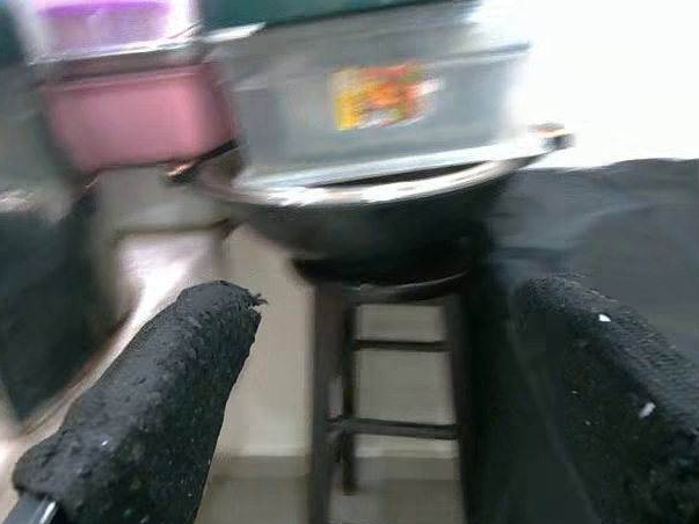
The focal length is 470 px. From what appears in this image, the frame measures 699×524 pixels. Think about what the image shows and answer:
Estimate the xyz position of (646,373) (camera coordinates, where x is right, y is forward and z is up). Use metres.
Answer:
(0.040, 0.064, -0.015)

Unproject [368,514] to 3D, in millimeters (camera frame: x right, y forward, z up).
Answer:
(35, 894, -475)

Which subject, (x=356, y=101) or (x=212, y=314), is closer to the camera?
(x=212, y=314)

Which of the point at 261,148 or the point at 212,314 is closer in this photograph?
the point at 212,314

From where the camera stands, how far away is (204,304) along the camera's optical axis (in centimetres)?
8.3

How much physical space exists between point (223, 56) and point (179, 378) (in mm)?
498

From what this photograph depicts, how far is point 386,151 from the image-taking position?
0.498m

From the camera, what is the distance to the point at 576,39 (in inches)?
25.00

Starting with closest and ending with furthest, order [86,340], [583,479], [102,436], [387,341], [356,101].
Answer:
[102,436] < [583,479] < [86,340] < [356,101] < [387,341]

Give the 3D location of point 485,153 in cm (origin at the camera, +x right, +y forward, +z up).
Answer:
(13.7, 47.8, 10.9)

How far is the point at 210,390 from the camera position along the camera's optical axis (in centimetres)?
7.7

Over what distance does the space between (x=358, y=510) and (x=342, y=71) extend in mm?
792

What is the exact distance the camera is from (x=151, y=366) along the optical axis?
6.5 centimetres

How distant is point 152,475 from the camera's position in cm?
6.1

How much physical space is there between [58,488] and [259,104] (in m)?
0.489

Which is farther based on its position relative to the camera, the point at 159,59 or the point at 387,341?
the point at 387,341

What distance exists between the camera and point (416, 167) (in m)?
0.479

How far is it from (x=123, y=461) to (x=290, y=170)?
48.4 centimetres

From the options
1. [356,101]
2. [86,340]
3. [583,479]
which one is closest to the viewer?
[583,479]

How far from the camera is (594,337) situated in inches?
2.91

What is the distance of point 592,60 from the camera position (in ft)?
2.115

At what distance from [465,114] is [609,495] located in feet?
1.475
